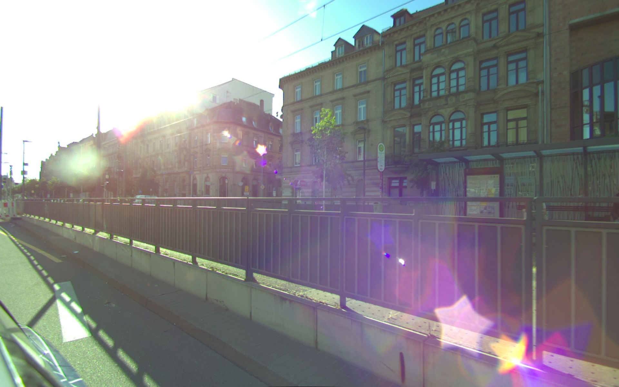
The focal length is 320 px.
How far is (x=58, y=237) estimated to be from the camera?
11.3 m

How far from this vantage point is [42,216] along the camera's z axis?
14.9m

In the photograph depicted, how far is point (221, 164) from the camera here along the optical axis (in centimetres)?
4999

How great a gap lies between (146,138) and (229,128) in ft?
93.5

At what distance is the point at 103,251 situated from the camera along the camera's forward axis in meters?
7.68

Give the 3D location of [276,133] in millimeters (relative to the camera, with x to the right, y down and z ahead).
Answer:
(-5210, -10503, 58855)

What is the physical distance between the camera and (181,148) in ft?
185

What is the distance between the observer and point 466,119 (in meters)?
24.0

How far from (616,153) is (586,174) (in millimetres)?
951

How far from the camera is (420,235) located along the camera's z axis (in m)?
11.6

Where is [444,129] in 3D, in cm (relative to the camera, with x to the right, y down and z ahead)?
(1103, -486, 2544)

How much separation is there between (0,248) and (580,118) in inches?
1153

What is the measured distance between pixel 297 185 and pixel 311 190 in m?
8.18

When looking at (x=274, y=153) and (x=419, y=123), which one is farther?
(x=274, y=153)

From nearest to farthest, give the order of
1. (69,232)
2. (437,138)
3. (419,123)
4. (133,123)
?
(69,232) < (437,138) < (419,123) < (133,123)

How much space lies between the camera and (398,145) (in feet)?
97.2

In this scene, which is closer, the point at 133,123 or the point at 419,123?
the point at 419,123

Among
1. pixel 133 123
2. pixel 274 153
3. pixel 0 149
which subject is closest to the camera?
pixel 0 149

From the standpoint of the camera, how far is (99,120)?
948cm

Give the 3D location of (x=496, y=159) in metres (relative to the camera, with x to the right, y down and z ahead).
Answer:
(7.28, -1.21, 12.20)

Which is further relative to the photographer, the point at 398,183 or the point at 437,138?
the point at 398,183

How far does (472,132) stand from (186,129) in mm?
45811

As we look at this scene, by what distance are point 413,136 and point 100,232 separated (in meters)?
25.4
